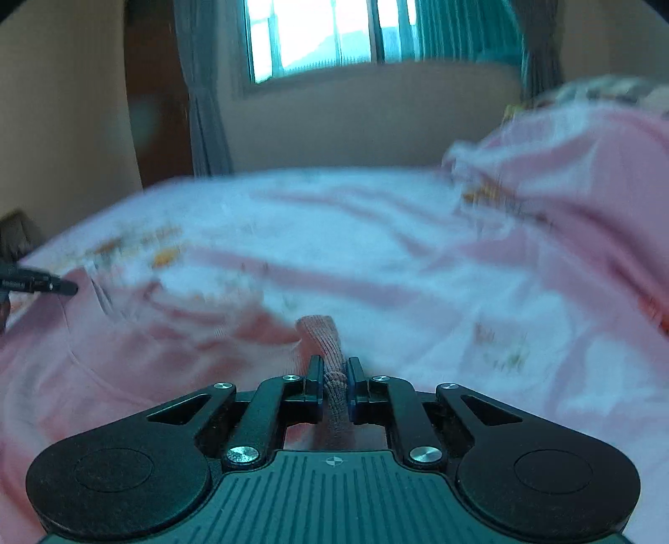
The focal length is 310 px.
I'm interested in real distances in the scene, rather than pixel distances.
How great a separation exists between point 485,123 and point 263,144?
1.189 m

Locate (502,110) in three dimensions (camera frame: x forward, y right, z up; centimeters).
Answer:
(109.2, 76.0, 81.3)

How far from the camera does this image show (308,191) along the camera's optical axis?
24.57 inches

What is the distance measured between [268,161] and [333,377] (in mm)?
1751

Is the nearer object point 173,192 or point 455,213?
point 455,213

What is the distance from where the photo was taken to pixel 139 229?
23.28 inches

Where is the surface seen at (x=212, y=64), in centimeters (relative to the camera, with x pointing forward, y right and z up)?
(142.8, -75.1, 137.5)

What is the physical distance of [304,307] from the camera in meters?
0.261

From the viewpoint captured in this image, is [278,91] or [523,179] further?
[278,91]

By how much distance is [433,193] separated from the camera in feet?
1.746

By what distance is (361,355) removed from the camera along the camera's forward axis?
0.668 feet

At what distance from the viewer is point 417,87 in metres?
1.199

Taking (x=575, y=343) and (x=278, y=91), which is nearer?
(x=575, y=343)

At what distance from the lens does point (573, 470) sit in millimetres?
41

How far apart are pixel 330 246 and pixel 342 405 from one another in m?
0.270

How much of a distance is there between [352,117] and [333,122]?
10.9 centimetres

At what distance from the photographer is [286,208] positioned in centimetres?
53.9
